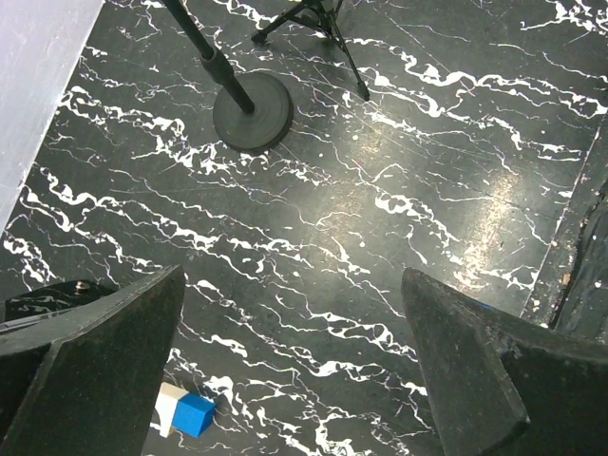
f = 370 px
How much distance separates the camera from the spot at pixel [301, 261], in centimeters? 47.3 centimeters
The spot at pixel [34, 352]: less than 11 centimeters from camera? yes
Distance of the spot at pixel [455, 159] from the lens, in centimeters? 44.9 centimeters
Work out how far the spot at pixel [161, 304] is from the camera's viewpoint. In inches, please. 4.9 inches
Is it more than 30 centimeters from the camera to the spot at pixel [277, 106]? yes
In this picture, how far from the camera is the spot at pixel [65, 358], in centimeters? 7.3 centimeters
